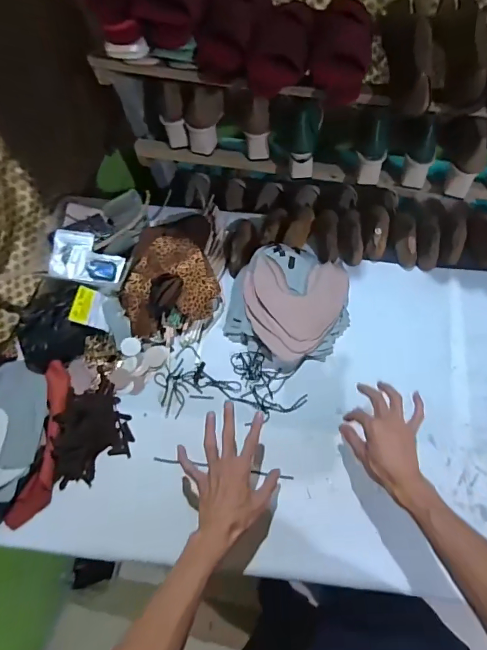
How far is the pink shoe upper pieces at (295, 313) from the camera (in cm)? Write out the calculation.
Edge pixels: (290, 248), (290, 364)
True size: about 22.3 cm
Size in the image = 364 - 248 = 116 px
Focal length: about 410 px
Distance from the camera = focal length * true size / size in the image = 410 * 22.3 / 116 = 78.8 cm
